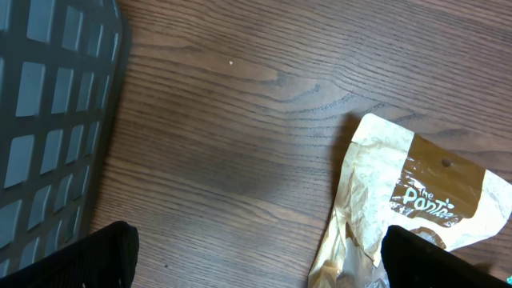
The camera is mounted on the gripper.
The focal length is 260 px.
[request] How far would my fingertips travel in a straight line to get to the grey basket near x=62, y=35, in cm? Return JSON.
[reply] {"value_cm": 14.1}
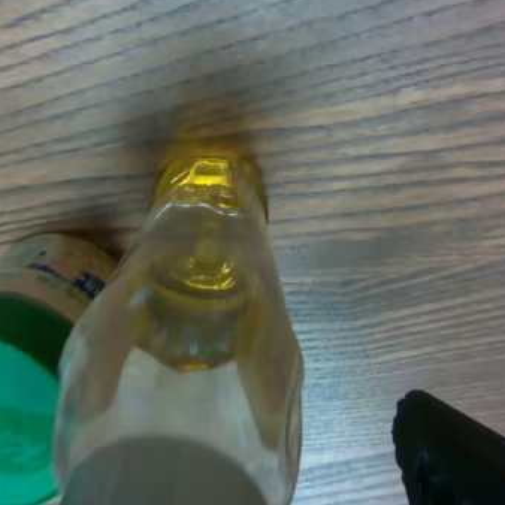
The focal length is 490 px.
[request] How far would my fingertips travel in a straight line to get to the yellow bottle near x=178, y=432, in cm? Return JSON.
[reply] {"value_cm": 3.2}
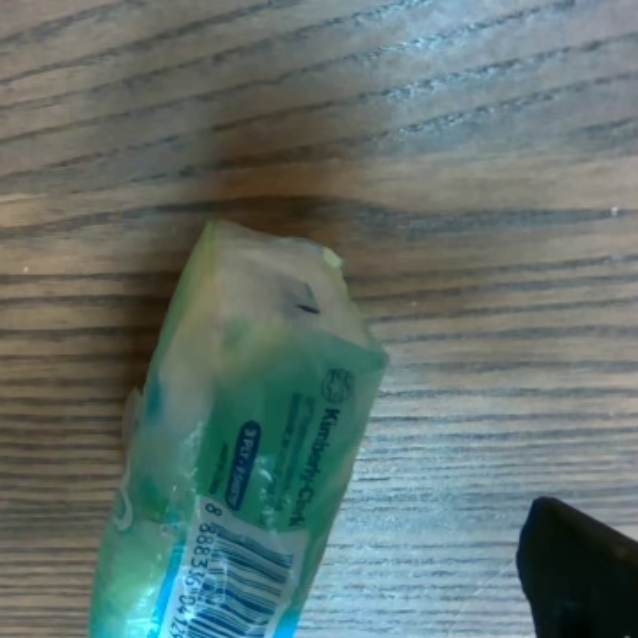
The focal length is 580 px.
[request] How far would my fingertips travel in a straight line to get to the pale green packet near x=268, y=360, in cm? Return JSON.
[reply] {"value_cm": 4.1}
